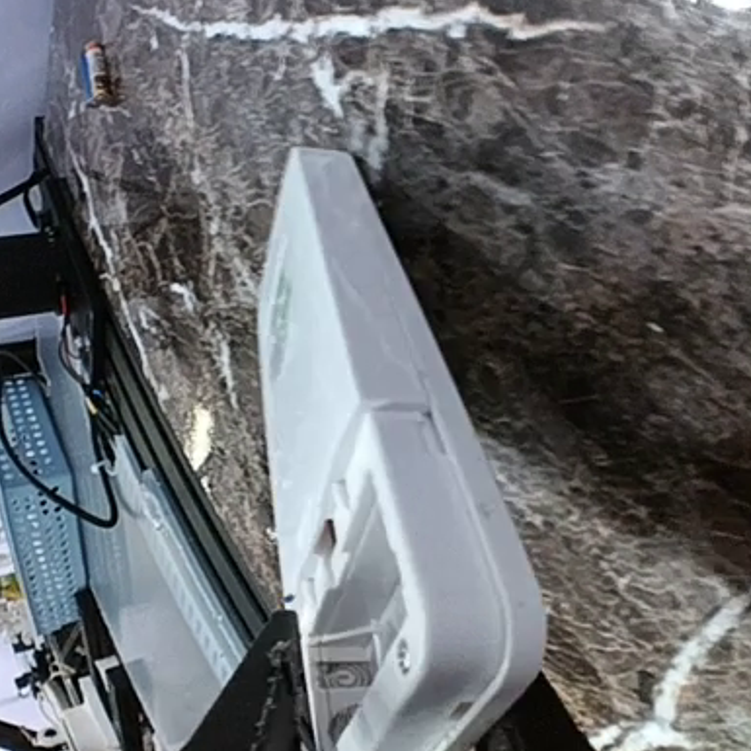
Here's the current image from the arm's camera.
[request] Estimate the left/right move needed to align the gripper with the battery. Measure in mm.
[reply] left by 167mm
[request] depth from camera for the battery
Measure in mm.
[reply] 347mm
